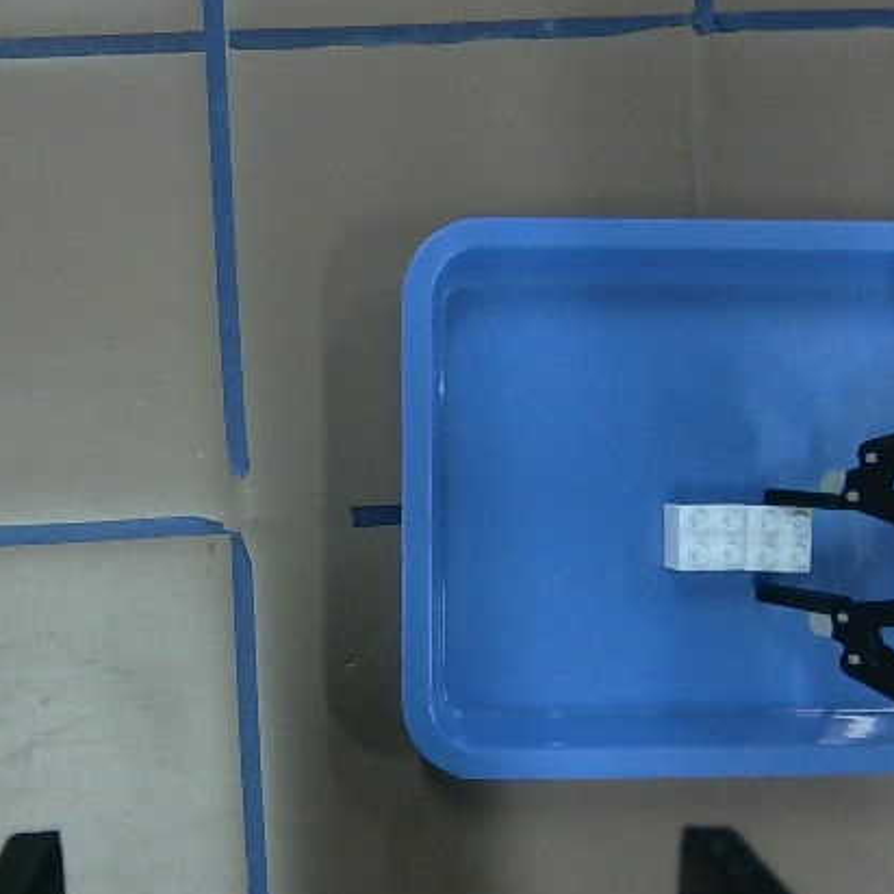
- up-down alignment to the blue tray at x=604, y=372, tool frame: up 72 millimetres
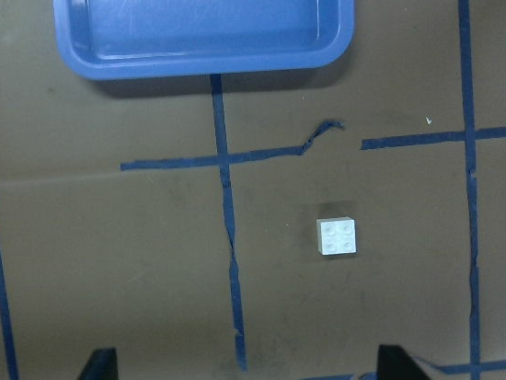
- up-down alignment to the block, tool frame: up 4 millimetres
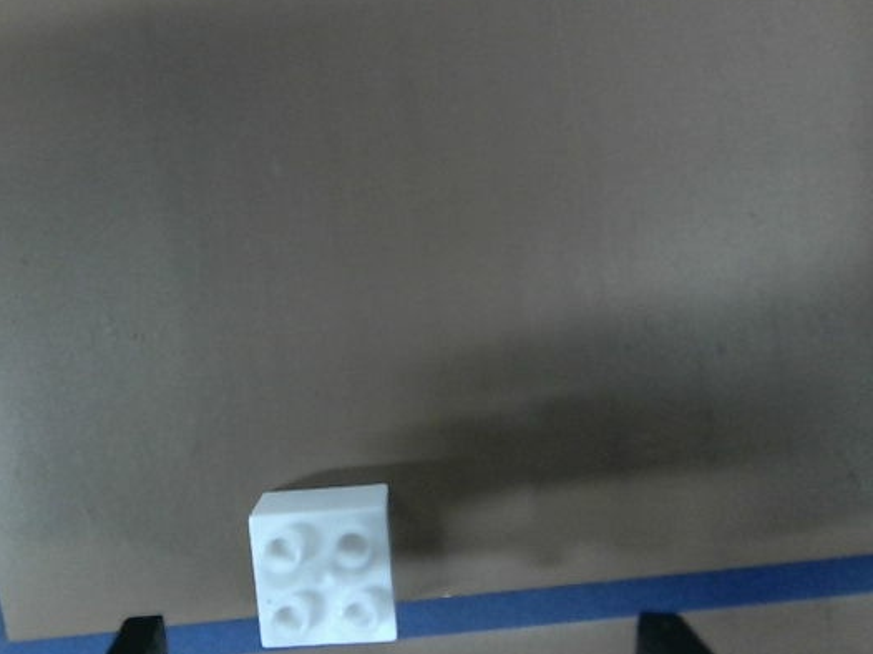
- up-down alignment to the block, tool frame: up 14 millimetres
